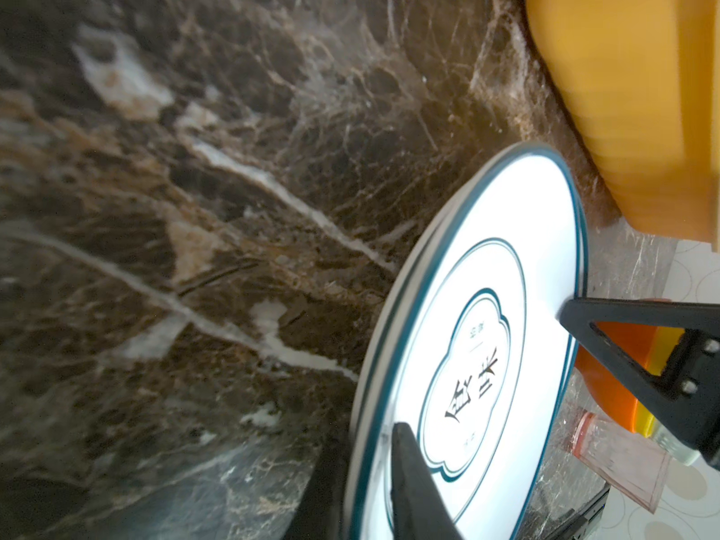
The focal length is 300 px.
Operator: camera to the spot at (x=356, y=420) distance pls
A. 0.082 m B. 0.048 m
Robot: A. 0.082 m
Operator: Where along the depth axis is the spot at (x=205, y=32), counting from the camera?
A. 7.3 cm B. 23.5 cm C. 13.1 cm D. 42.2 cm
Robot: A. 7.3 cm
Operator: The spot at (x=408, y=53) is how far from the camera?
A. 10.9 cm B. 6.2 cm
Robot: A. 10.9 cm
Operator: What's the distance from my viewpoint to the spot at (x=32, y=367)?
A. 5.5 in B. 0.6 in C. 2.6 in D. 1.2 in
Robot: C. 2.6 in
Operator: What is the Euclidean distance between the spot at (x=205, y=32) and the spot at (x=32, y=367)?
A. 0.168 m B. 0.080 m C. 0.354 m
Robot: B. 0.080 m
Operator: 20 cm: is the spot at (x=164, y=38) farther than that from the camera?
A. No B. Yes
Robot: A. No
